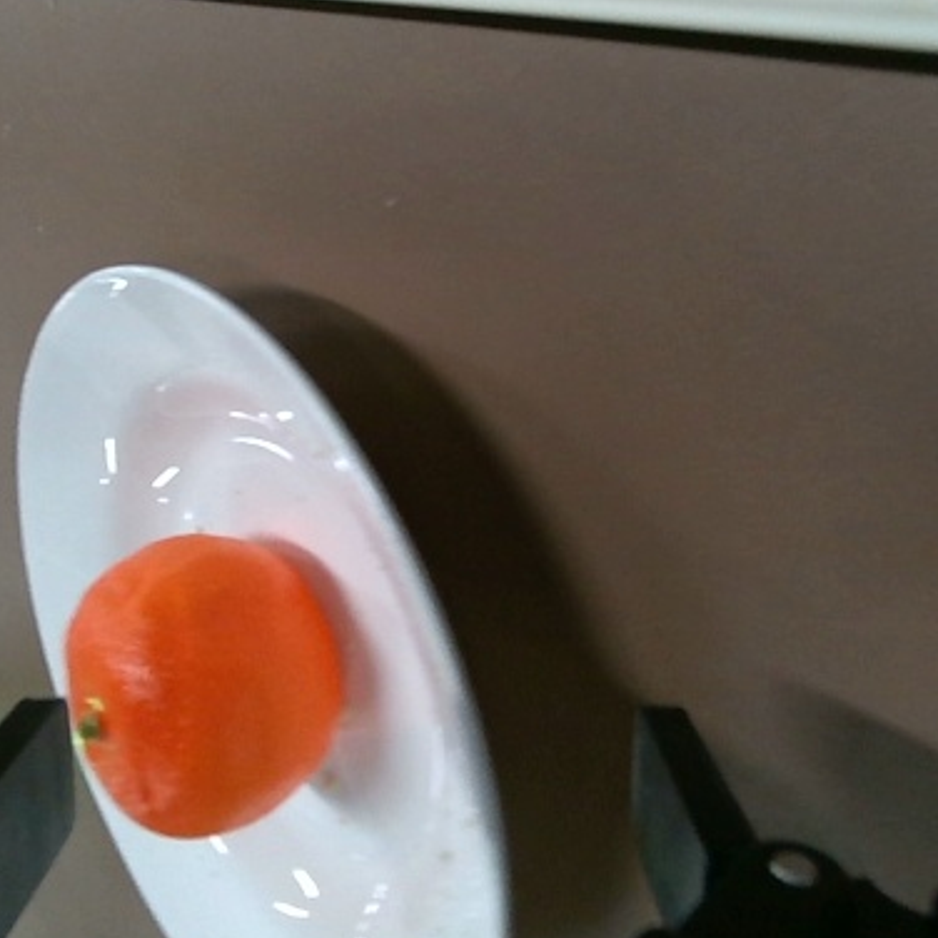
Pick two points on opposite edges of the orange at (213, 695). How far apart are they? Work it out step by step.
Actual span ≈ 7.0 cm
Edge pixels: (133, 554), (276, 805)
Span in pixels = √((276 - 133)² + (805 - 554)²) = 289 px
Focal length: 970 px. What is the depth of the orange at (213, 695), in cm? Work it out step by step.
Depth = focal length × actual span / span in pixels = 970 × 7.0 / 289 = 23.5 cm
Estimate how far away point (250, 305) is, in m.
0.260
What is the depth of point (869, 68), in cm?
13.2
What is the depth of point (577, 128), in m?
0.170
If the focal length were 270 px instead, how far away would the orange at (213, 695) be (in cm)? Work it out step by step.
Depth = focal length × actual span / span in pixels = 270 × 7.0 / 289 = 6.5 cm
